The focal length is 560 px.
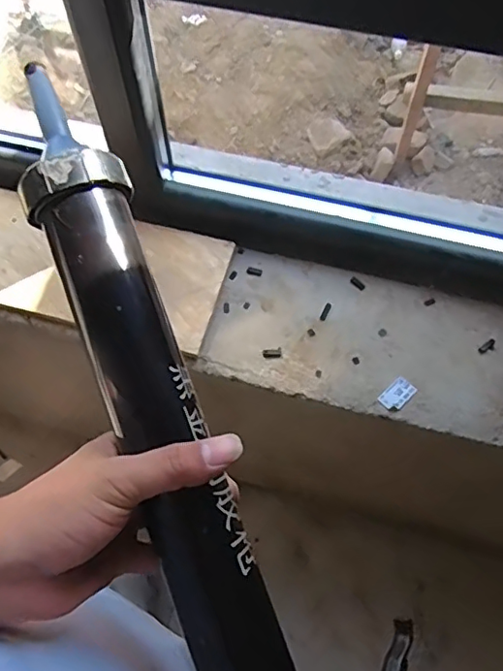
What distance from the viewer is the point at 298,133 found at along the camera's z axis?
2.17 meters

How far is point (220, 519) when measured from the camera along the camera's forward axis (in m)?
0.30

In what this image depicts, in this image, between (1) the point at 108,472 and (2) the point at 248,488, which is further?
(2) the point at 248,488

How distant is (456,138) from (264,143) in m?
0.83

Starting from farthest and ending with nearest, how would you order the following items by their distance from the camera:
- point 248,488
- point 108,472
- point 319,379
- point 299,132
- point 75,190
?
point 299,132
point 248,488
point 319,379
point 75,190
point 108,472

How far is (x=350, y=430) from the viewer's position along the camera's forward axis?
133.0 centimetres

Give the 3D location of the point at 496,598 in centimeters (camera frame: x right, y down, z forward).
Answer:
(58.2, 62.6, 132.8)

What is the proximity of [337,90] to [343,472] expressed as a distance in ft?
5.10

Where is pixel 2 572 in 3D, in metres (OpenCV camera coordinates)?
(-0.120, 0.114, 0.263)

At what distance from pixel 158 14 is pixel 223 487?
2.50 m

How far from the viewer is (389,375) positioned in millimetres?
764

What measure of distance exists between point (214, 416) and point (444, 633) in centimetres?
76.8

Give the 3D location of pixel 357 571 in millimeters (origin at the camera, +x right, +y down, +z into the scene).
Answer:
(257, 574, 1351)

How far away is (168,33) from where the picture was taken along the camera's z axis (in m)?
2.36

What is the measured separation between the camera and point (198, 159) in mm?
958

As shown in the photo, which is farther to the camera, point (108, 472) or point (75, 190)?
point (75, 190)

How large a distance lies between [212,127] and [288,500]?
1500 millimetres

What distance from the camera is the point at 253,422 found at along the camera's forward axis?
1.22m

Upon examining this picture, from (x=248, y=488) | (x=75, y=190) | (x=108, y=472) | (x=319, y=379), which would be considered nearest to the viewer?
(x=108, y=472)

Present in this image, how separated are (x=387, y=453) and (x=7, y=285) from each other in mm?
934

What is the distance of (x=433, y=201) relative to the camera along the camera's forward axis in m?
0.89

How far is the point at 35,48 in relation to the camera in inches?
94.81

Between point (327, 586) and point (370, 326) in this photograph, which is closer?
point (370, 326)
